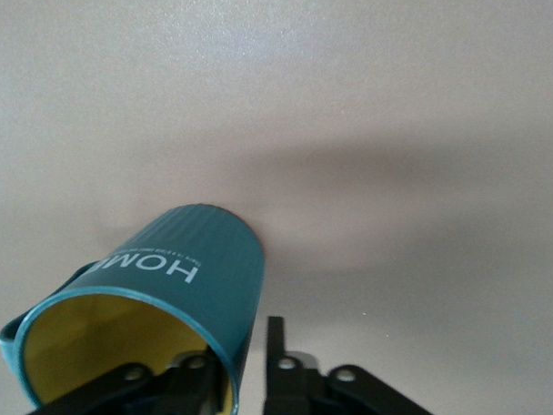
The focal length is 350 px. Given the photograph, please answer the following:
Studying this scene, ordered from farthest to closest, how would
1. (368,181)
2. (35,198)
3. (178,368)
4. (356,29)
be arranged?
(35,198), (368,181), (356,29), (178,368)

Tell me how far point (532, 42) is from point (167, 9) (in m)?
0.172

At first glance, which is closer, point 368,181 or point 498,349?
point 368,181

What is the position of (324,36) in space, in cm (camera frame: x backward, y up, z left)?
(-16.8, 8.2, -2.3)

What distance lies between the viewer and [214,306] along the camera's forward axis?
0.411 ft

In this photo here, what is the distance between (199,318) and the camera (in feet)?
0.379

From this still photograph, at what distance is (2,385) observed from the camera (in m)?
0.260

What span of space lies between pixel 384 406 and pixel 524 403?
195 millimetres

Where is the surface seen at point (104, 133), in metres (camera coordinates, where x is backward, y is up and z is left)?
(-0.192, 0.041, 0.095)

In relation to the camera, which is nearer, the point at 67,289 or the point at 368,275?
the point at 67,289

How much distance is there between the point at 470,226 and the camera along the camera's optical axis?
190 millimetres

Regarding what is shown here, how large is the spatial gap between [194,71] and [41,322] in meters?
0.130

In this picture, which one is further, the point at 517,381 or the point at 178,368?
the point at 517,381

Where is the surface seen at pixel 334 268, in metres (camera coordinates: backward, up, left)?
(-0.206, -0.036, -0.034)

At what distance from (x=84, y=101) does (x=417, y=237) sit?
7.72 inches

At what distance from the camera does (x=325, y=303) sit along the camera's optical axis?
0.700 ft

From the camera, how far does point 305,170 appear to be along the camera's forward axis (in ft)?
0.621

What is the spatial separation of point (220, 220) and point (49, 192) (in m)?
0.109

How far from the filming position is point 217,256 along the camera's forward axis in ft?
0.497

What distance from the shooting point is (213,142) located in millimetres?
189

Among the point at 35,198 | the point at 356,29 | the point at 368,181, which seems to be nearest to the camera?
the point at 356,29

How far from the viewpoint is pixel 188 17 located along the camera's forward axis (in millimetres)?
171

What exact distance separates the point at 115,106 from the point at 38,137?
0.166 ft
